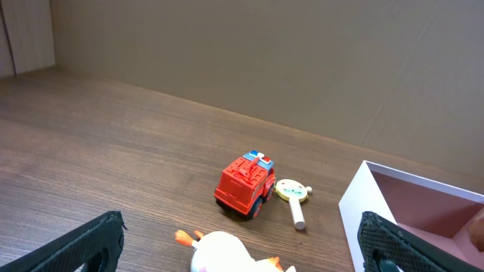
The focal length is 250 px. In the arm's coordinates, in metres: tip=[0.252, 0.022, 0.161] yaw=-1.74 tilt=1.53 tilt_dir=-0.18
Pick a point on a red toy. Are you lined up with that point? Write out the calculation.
Red toy: at (247, 180)
Going straight down, the gripper lands: below the image
Offset right in the image ≈ 0.033 m
Offset up in the image ≈ 0.168 m
Image right, in the arm's axes = (cos(yaw), sin(yaw)) = (cos(-1.74), sin(-1.74)) = (-0.168, -0.986)
Image up, in the arm's axes = (-sin(yaw), cos(yaw)) = (0.986, -0.168)
Move = offset right · image right + offset up · image up = 0.033 · (-0.168, -0.986) + 0.168 · (0.986, -0.168) = (0.160, -0.061) m
Target = tip + move = (0.252, 0.022) + (0.160, -0.061) = (0.412, -0.039) m
Distance to move = √(0.160² + (-0.061)²) = 0.171 m
Lined up (within 0.02 m)? 0.171 ≥ 0.02, so no
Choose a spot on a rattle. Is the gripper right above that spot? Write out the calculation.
Rattle: at (291, 191)
Going straight down, the gripper lands: below the image
Offset right in the image ≈ 0.120 m
Offset up in the image ≈ 0.231 m
Image right, in the arm's axes = (cos(yaw), sin(yaw)) = (cos(-1.74), sin(-1.74)) = (-0.168, -0.986)
Image up, in the arm's axes = (-sin(yaw), cos(yaw)) = (0.986, -0.168)
Move = offset right · image right + offset up · image up = 0.120 · (-0.168, -0.986) + 0.231 · (0.986, -0.168) = (0.208, -0.157) m
Target = tip + move = (0.252, 0.022) + (0.208, -0.157) = (0.460, -0.135) m
Distance to move = √(0.208² + (-0.157)²) = 0.261 m
Lined up (within 0.02 m)? 0.261 ≥ 0.02, so no
